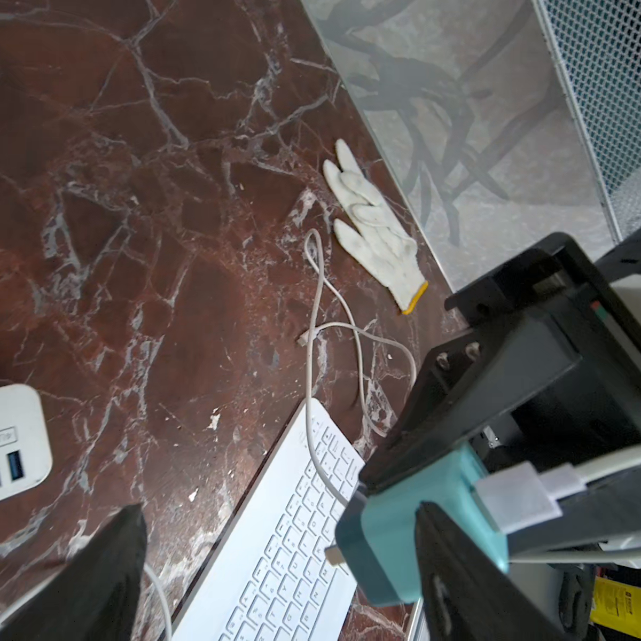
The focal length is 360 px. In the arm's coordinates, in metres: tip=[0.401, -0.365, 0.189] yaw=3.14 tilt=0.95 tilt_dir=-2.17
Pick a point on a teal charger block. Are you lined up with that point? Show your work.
Teal charger block: at (375, 528)
Spot straight below the gripper: (110, 467)
Error right in the picture ~ 0.032 m
Error up in the picture ~ -0.006 m
Picture right, in the arm's axes = (cos(yaw), sin(yaw)) = (cos(3.14), sin(3.14)) = (-1.000, 0.002)
Picture up, in the arm's axes = (-sin(yaw), cos(yaw)) = (-0.002, -1.000)
Move = error right * picture right + error up * picture up = 0.032 * (-1.000, 0.002) + (-0.006) * (-0.002, -1.000) = (-0.032, 0.006) m
New position = tip + move = (0.401, -0.365) + (-0.032, 0.006) = (0.369, -0.359) m
Length of the move = sqrt((-0.032)**2 + 0.006**2) = 0.033 m
Lined up (within 0.02 m)? 0.033 >= 0.02, so no
